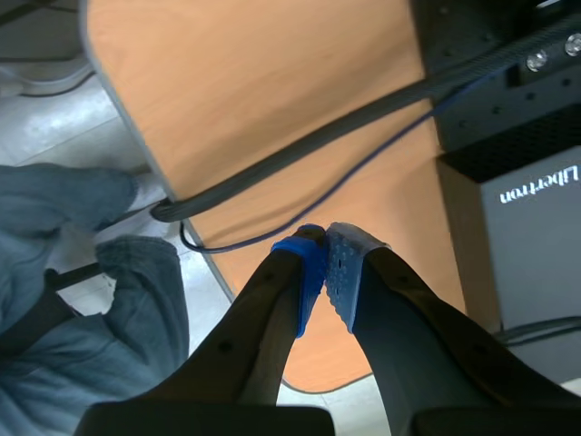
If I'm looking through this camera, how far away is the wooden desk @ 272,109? 29.3 centimeters
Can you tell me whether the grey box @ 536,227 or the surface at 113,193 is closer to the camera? the grey box @ 536,227
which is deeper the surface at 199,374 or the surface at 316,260 the surface at 316,260
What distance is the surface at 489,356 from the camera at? 6.5 centimeters
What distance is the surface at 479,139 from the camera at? 31.0 centimeters
